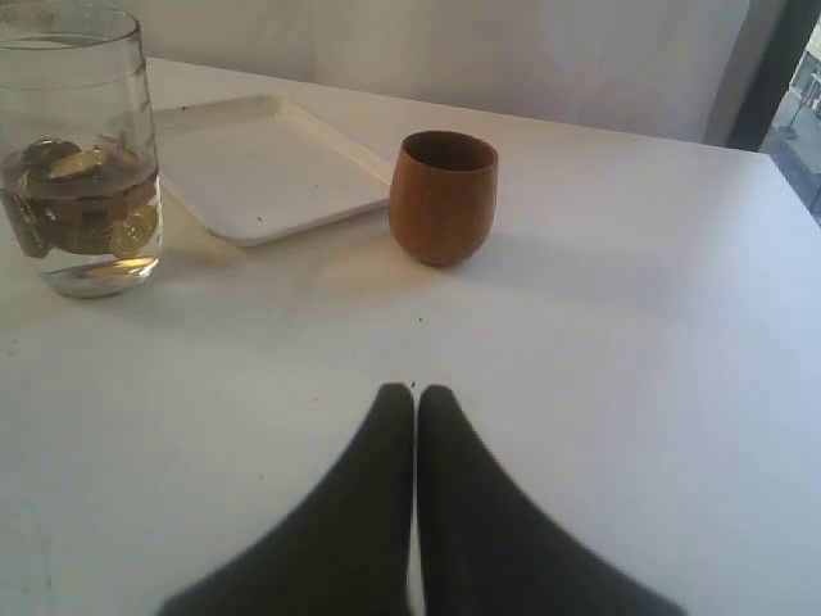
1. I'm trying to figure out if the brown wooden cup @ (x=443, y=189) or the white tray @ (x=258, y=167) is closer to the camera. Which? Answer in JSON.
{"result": "brown wooden cup"}
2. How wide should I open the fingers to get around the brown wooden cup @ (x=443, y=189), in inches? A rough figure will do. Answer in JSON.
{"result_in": 3}
